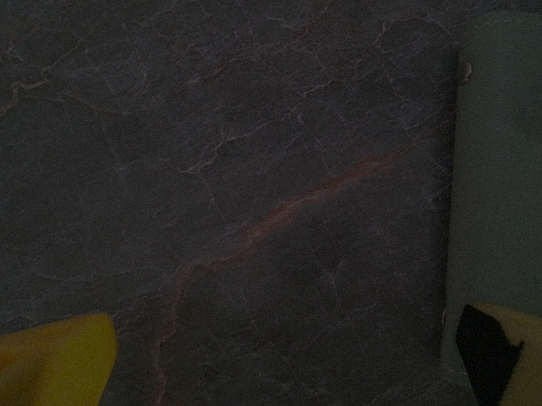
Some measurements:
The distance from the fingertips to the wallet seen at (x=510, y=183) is 7.4 cm.
